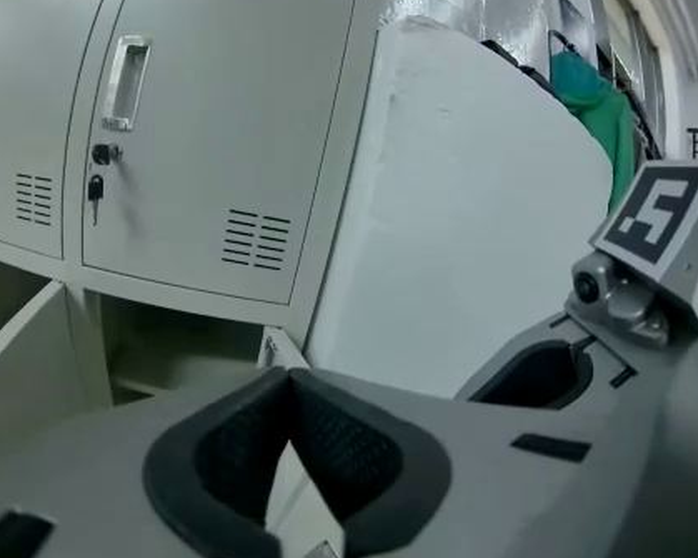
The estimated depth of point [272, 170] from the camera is 9.1 inches.
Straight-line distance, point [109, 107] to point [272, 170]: 7.7 inches.
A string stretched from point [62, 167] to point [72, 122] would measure 2.1 inches.
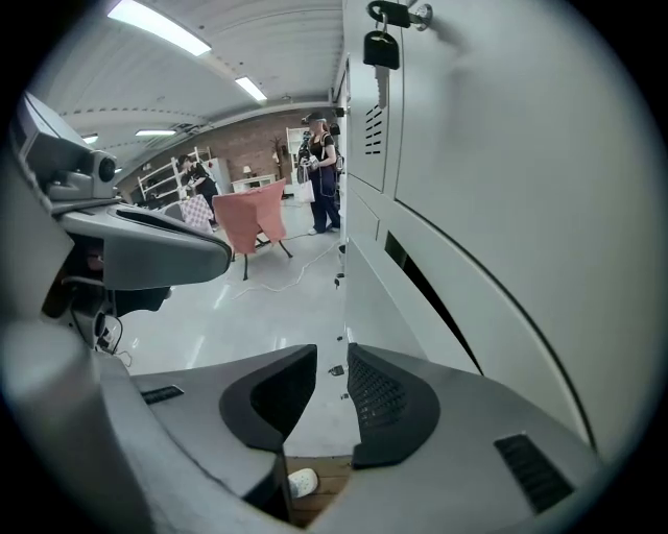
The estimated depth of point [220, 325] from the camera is 43.3 inches.
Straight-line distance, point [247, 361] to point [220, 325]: 56.6 inches.
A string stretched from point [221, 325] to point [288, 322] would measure 23.2 inches.
